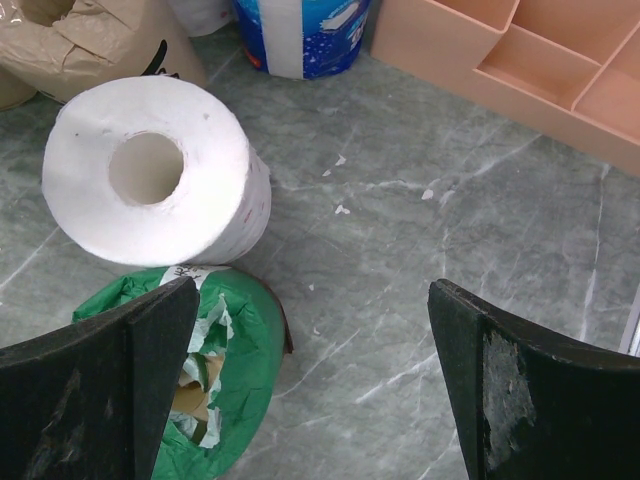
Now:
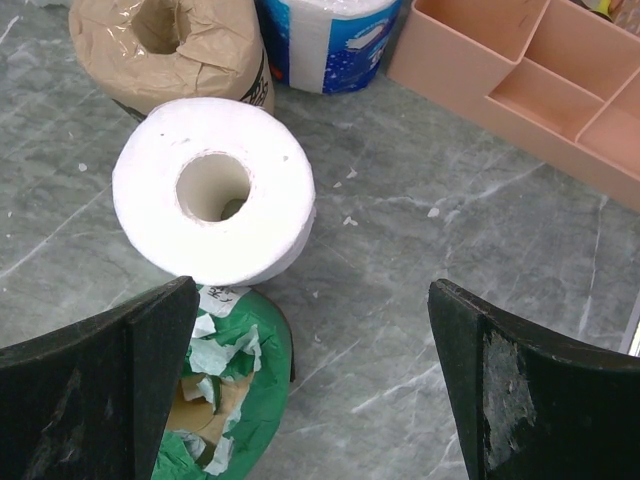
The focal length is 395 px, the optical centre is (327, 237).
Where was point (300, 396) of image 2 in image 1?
[303, 390]
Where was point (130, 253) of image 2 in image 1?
hidden
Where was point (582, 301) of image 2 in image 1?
[587, 275]
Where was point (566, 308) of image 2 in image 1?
[570, 283]
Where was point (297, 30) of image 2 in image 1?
[267, 15]
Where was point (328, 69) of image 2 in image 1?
[306, 53]
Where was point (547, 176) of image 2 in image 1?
[545, 148]
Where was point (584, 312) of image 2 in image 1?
[589, 286]
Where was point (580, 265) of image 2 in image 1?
[583, 238]
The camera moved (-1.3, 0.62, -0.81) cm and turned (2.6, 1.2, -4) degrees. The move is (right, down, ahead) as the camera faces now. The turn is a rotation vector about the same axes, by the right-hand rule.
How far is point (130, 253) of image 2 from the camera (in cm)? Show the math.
Same point in image 1: hidden, so can't triangulate
Depth ~ 31.9 cm
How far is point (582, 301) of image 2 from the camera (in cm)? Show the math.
Same point in image 1: (587, 275)
Lens distortion: small
With the camera's turn undone = (587, 275) rotated by (-2.6, -1.2, 4) degrees = (573, 310)
Shift in x = 573 - 582 = -9 px, too small to triangulate
Depth ~ 33.7 cm
